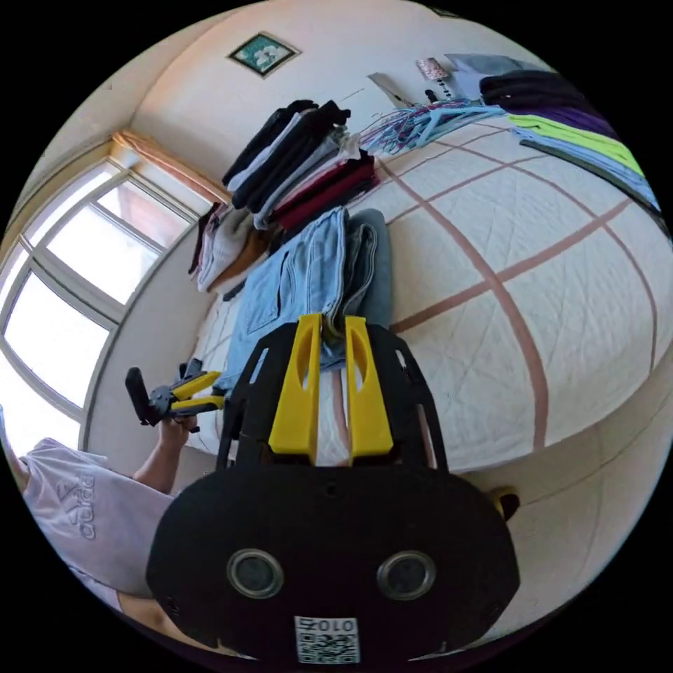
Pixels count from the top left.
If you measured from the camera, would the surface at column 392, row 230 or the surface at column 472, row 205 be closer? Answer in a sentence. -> For the surface at column 392, row 230 versus the surface at column 472, row 205, closer to the camera is the surface at column 472, row 205.
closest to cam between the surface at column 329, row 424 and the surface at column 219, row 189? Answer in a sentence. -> Looking at the surface at column 329, row 424 and the surface at column 219, row 189, what sits nearer the lens is the surface at column 329, row 424.
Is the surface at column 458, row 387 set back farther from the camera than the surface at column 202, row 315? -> no
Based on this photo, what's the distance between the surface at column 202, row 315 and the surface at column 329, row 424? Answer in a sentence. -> The vector from the surface at column 202, row 315 to the surface at column 329, row 424 has a length of 156.8 centimeters.
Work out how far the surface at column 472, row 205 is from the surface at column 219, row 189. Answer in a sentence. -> As the crow flies, the surface at column 472, row 205 to the surface at column 219, row 189 is 232.2 centimeters.
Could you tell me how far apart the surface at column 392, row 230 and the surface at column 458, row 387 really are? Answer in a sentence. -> A straight line from the surface at column 392, row 230 to the surface at column 458, row 387 would be 26.4 centimeters long.
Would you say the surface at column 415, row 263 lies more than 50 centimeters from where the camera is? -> no
